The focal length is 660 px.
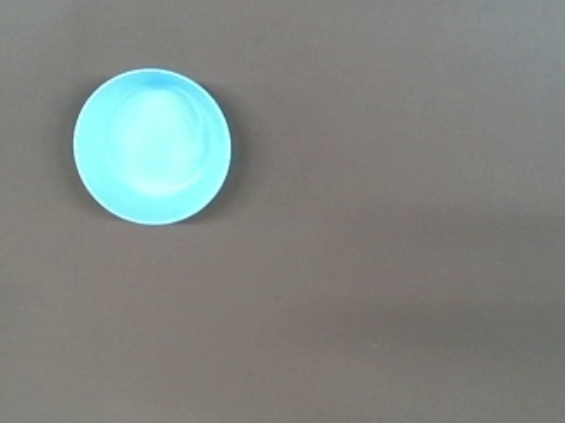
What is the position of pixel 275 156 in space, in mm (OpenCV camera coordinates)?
(-6, -46, 553)

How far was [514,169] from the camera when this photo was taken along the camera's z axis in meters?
0.572

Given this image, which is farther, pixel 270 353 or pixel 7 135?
pixel 270 353

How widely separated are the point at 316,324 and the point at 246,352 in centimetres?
6.8

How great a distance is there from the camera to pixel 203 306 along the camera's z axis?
58.0 centimetres

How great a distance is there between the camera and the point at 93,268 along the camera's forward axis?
563mm

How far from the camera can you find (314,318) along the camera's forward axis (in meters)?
0.591

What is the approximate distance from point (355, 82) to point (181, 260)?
0.208m

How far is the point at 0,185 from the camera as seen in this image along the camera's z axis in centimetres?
53.9

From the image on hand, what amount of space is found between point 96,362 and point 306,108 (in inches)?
11.51

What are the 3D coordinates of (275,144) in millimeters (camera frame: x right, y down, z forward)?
(-6, -55, 550)

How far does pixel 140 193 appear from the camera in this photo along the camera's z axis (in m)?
0.542

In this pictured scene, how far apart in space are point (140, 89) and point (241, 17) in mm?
97

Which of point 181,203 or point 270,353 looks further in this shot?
point 270,353

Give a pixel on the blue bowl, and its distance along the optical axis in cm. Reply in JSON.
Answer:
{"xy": [152, 147], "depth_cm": 54.0}

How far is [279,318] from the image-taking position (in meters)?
0.588

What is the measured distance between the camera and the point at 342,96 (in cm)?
54.5

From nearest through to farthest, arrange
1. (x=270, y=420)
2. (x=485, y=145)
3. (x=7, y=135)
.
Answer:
(x=7, y=135) → (x=485, y=145) → (x=270, y=420)
